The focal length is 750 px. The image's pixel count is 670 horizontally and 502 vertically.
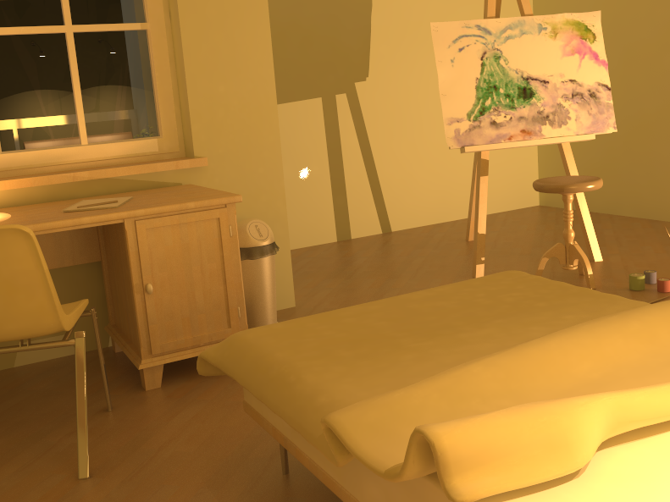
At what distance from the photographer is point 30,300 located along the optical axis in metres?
2.29

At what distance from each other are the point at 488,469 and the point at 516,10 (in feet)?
18.1

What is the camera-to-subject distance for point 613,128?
4.39 meters

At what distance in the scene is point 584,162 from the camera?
601 cm

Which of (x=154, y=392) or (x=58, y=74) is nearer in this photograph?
(x=154, y=392)

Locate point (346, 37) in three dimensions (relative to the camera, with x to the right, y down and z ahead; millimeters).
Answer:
(86, -1560, 5444)

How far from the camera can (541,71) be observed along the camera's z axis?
432 centimetres

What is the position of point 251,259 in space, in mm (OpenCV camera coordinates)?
(-392, 39, 3498)

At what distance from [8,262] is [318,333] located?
0.96m

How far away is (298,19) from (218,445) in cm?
361

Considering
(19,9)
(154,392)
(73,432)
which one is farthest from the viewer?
(19,9)

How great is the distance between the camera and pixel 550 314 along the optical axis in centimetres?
214

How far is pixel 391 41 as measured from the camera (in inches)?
221

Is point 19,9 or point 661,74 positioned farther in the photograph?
point 661,74

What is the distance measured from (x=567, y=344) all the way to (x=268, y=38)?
250cm

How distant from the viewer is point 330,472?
1.77 m

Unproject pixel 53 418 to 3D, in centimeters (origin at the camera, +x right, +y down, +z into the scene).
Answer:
(-103, 62, 276)

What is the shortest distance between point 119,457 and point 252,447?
1.40 feet

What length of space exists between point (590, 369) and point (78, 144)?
2631mm

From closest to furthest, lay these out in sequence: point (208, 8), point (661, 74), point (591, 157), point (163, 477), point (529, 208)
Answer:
1. point (163, 477)
2. point (208, 8)
3. point (661, 74)
4. point (591, 157)
5. point (529, 208)

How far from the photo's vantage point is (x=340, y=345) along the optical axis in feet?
6.59

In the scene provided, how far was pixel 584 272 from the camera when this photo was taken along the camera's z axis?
3899mm

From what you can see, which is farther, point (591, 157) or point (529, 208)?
point (529, 208)
